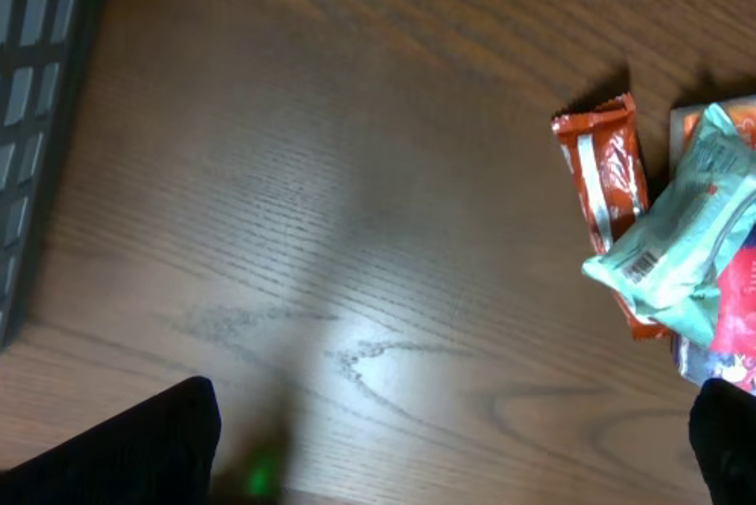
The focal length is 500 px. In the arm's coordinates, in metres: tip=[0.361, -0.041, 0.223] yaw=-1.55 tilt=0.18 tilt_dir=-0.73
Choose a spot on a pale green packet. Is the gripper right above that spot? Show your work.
Pale green packet: at (660, 266)
Where the gripper would land: (406, 167)
Offset right in the image ~ 0.143 m
Offset up in the image ~ -0.046 m
Image right, in the arm's axes = (cos(yaw), sin(yaw)) = (cos(-1.55), sin(-1.55)) = (0.021, -1.000)
Image up, in the arm's axes = (-sin(yaw), cos(yaw)) = (1.000, 0.021)
Move = offset right * image right + offset up * image up = 0.143 * (0.021, -1.000) + (-0.046) * (1.000, 0.021) = (-0.043, -0.144) m
Target = tip + move = (0.361, -0.041) + (-0.043, -0.144) = (0.318, -0.185) m
Distance to move = sqrt((-0.043)**2 + (-0.144)**2) = 0.150 m
Lined up (within 0.02 m)? 0.150 >= 0.02, so no
